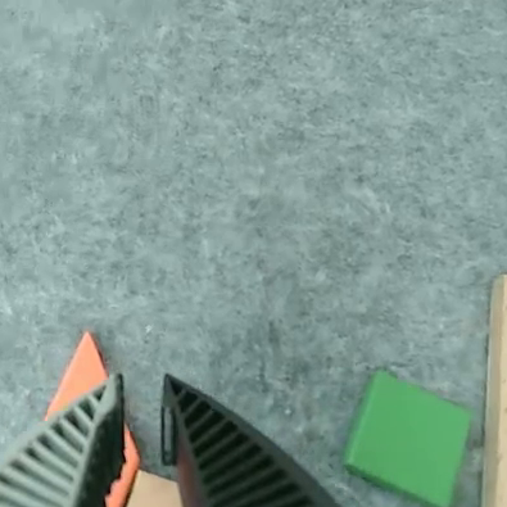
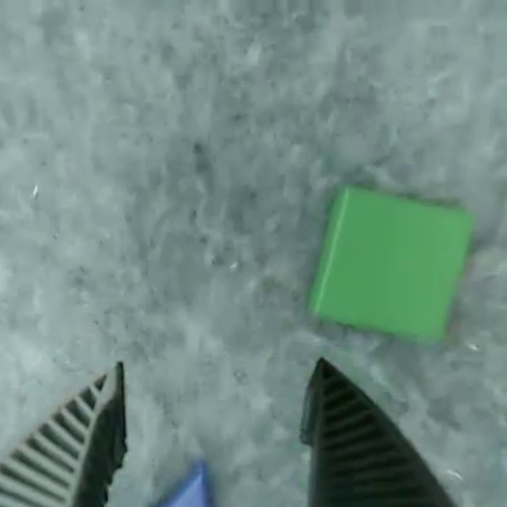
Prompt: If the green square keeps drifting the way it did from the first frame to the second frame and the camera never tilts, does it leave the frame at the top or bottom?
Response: top

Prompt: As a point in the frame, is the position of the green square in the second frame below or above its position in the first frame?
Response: above

